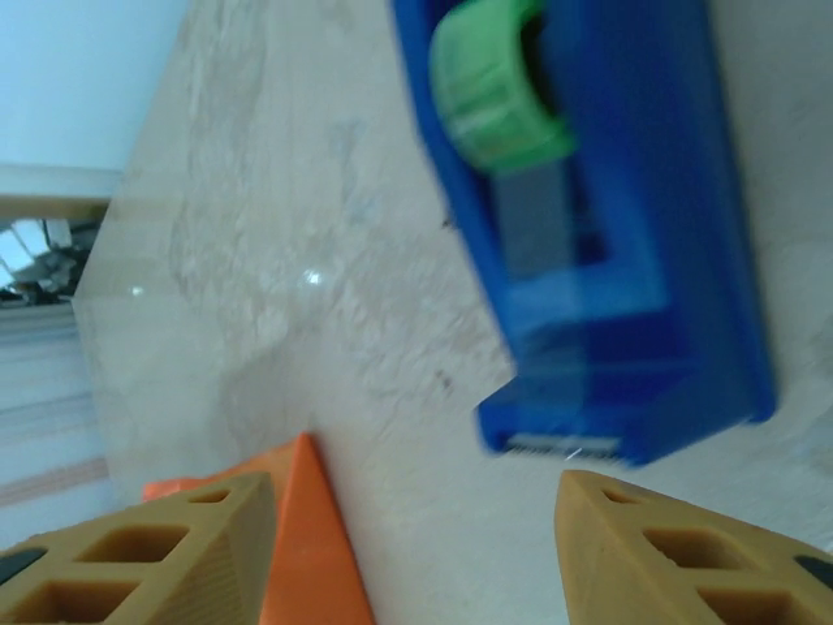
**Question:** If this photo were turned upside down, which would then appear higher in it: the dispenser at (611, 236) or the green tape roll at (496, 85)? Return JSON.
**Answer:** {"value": "the dispenser"}

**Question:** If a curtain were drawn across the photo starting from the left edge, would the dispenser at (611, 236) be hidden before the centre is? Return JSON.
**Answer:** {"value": "no"}

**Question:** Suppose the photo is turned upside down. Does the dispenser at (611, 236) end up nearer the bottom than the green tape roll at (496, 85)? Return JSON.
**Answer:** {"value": "no"}

